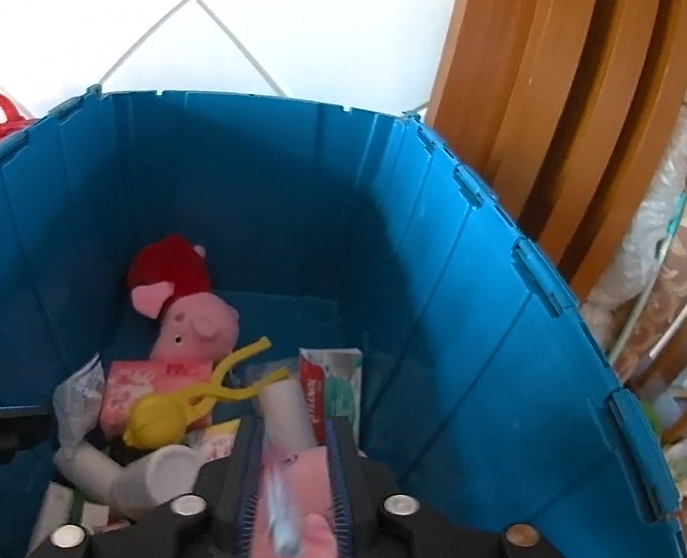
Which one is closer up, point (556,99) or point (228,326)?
point (228,326)
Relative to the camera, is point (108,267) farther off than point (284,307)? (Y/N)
N
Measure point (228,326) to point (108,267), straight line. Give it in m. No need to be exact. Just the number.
0.17
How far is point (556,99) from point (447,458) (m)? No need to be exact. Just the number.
0.58
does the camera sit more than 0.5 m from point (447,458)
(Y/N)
N
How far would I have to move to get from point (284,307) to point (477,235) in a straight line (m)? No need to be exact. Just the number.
0.33
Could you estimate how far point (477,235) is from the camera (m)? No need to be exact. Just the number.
0.28
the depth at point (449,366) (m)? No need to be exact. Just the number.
0.28
